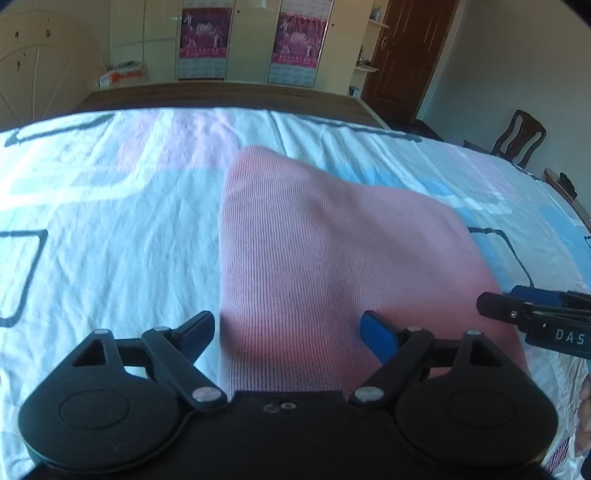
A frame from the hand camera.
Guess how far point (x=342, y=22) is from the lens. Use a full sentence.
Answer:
The depth of point (x=342, y=22) is 166.3 centimeters.
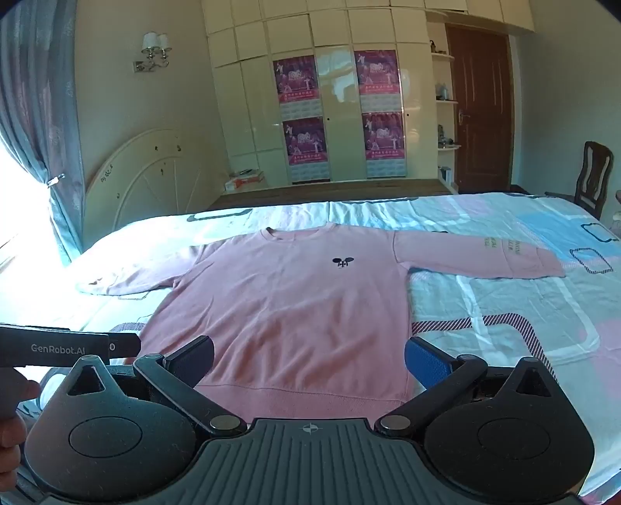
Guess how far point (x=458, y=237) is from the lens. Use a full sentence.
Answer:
The depth of point (x=458, y=237) is 63.1 centimeters.
